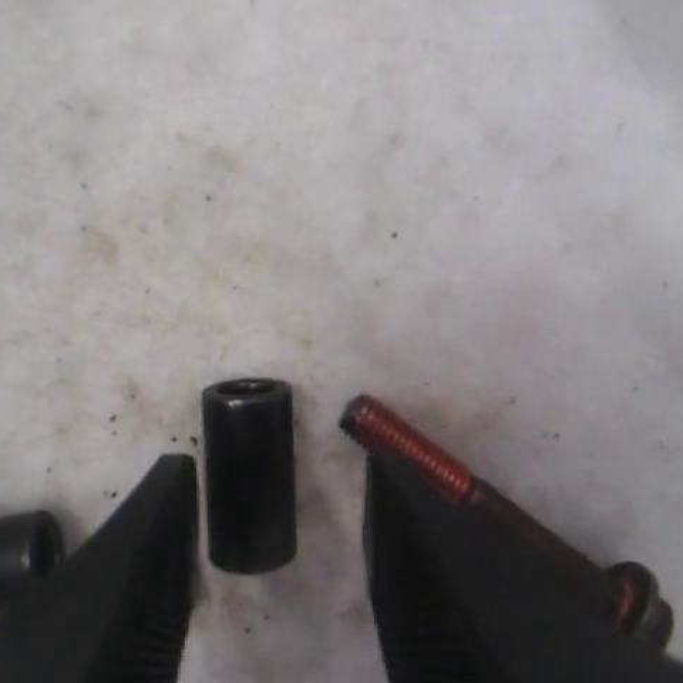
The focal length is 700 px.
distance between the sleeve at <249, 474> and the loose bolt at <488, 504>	2 in
